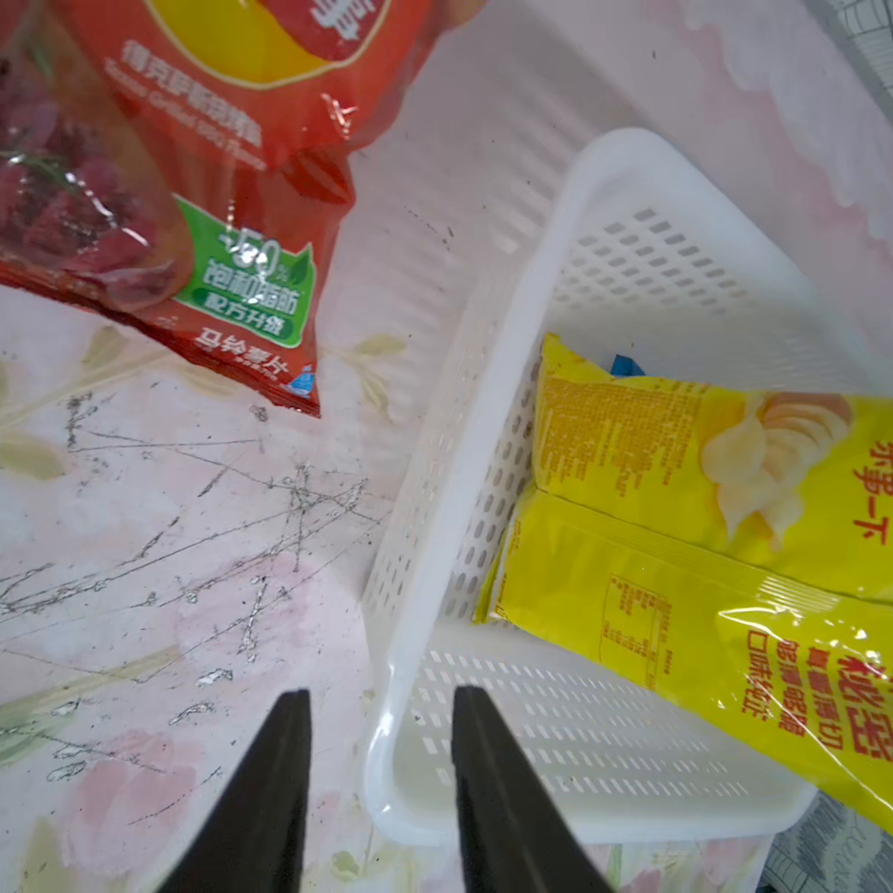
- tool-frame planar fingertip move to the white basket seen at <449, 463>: right 2.3 cm, up 0.1 cm
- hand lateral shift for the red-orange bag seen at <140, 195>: left 7.6 cm
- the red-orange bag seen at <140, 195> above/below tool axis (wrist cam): up 8.0 cm
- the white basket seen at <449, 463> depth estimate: 17.5 cm
